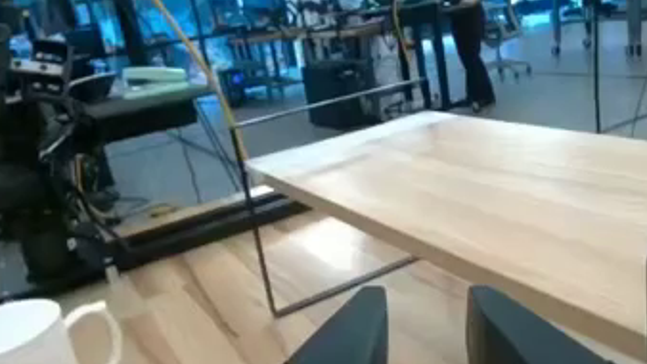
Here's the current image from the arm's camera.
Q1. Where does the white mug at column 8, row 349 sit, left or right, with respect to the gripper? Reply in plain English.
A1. In the photo, the white mug at column 8, row 349 is found to the left of the gripper.

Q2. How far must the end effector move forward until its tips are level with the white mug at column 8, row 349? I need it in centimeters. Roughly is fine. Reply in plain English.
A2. To be level with the white mug at column 8, row 349, the gripper must still advance 24 centimeters.

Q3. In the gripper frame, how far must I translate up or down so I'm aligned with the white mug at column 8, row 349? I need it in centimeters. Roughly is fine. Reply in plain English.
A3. The up/down offset of the white mug at column 8, row 349 from the tool axis, in the end effector's frame, is 17 centimeters down.

